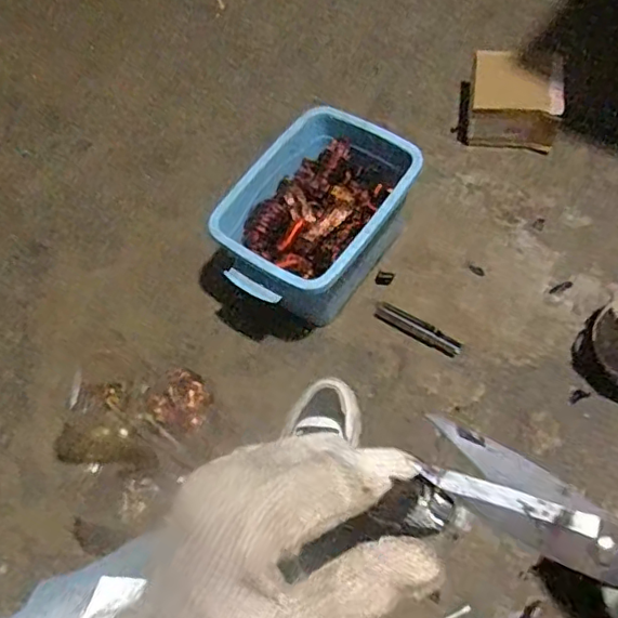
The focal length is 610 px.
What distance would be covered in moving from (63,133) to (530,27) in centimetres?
86.0

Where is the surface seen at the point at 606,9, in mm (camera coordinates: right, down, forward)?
(445, -449, 918)

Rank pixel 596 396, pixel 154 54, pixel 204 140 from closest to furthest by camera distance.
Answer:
pixel 596 396 < pixel 204 140 < pixel 154 54

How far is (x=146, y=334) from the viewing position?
90.8 centimetres

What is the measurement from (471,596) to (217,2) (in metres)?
1.143

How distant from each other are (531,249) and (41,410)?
2.415 feet

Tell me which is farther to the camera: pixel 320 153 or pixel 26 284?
pixel 26 284

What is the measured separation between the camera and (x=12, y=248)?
1022mm

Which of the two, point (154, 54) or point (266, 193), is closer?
point (266, 193)

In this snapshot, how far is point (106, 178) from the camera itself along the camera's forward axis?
1.062m

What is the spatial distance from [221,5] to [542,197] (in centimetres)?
74.6

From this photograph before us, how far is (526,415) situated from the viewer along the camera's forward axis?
78.4 cm

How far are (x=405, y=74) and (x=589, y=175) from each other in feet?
1.176

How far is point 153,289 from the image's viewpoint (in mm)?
937

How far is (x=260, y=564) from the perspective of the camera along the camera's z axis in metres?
0.200

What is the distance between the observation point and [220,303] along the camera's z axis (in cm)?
92.5

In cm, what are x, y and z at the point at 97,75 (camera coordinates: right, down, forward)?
(-41.1, -45.6, 119.8)

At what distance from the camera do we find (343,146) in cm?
86.4

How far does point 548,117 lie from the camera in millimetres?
902

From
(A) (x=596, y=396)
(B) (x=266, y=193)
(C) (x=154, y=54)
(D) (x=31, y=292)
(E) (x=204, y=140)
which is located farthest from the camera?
(C) (x=154, y=54)

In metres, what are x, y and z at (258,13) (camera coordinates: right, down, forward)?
(-0.100, -0.579, 1.204)

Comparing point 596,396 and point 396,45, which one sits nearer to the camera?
point 596,396

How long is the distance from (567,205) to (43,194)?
862 mm
